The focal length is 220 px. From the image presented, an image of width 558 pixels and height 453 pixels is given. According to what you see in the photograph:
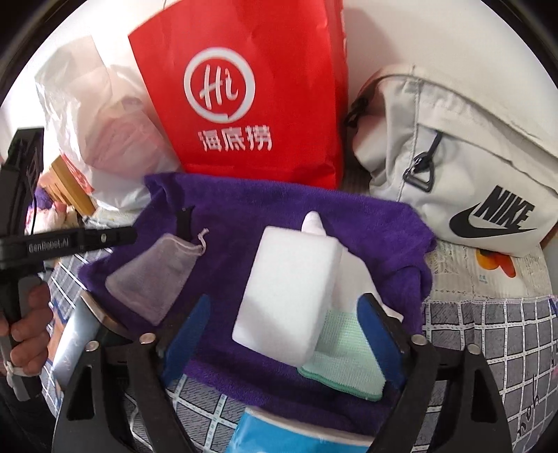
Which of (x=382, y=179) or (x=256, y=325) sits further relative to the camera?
(x=382, y=179)

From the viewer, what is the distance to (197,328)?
0.088m

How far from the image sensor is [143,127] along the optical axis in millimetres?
247

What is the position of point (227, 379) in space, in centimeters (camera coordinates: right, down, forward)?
(-4.0, 10.0, 12.4)

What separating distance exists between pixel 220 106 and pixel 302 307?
0.204 m

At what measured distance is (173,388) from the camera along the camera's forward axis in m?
0.144

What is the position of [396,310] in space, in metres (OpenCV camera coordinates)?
(0.090, 0.058, 0.148)

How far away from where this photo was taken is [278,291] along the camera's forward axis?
0.123 meters

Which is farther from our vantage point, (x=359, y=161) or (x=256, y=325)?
(x=359, y=161)

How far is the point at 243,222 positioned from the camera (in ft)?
0.831

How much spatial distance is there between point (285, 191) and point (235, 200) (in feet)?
0.227

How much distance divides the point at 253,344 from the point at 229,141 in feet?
0.679

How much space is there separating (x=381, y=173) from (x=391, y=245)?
3.45 inches

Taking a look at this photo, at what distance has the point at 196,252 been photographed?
225 millimetres

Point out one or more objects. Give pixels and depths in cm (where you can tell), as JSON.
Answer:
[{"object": "green cloth", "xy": [345, 352], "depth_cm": 12.7}, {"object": "white cloth", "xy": [352, 275], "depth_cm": 15.6}, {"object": "white sponge block", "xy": [289, 293], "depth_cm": 12.1}, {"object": "red paper bag", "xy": [250, 105], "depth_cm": 17.9}, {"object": "pale Nike bag", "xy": [464, 174]}, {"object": "pouch", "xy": [156, 275], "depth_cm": 20.5}]

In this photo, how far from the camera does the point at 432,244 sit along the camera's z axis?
203 mm

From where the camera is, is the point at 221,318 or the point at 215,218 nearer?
the point at 221,318

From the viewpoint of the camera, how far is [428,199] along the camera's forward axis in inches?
7.04
